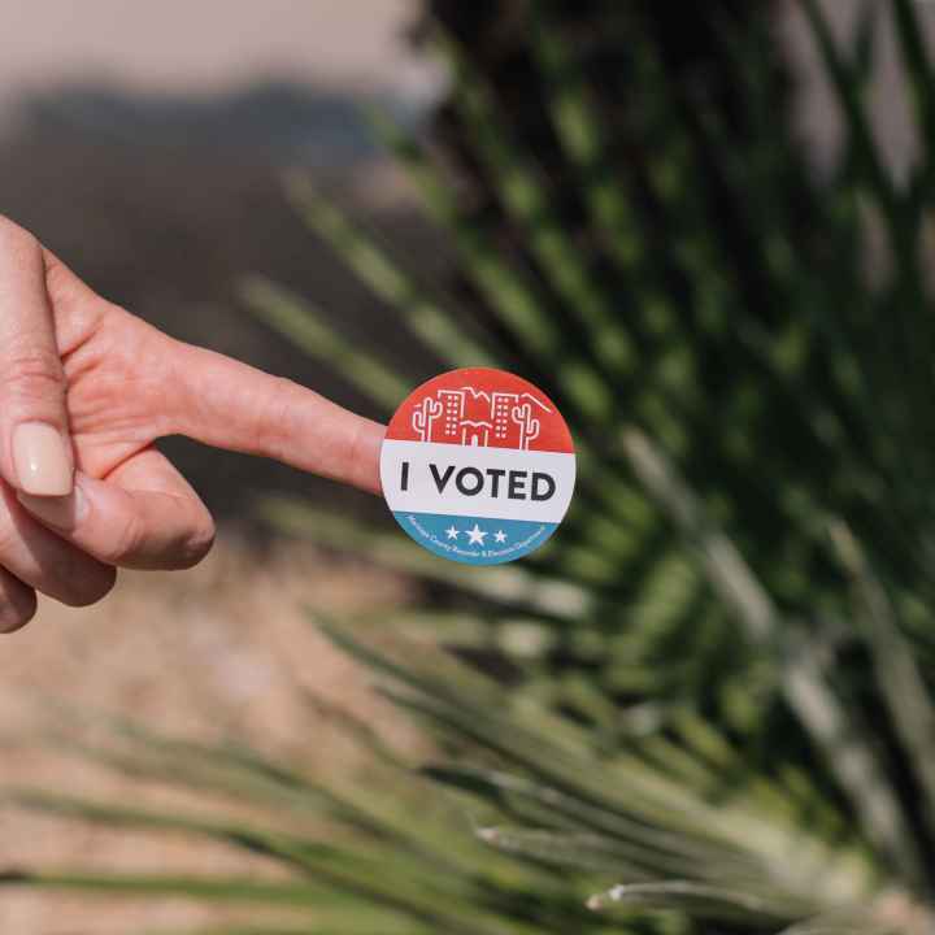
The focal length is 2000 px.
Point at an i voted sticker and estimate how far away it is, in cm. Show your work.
Location: (477, 466)
Edge pixels: (425, 383), (531, 549)
Apparent size = sqrt((531 - 425)**2 + (549 - 383)**2) = 197 px
True size ~ 4.5 cm
Distance = focal length * true size / apparent size = 2000 * 4.5 / 197 = 45.7 cm
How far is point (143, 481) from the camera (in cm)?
45.9
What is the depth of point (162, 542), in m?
0.450
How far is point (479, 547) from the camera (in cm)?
45.6
